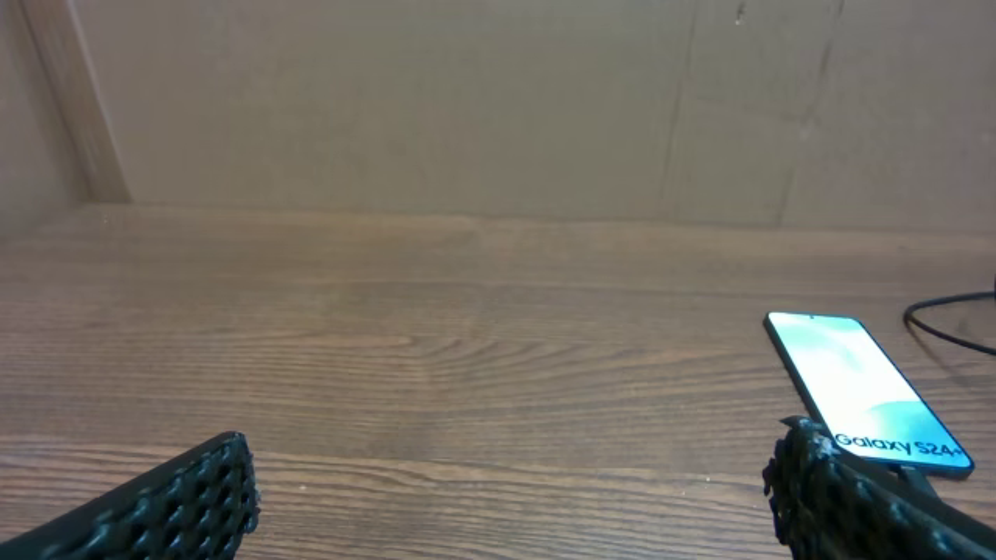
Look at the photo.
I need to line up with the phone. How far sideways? 0.246 m to the right
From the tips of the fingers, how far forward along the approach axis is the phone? roughly 0.199 m
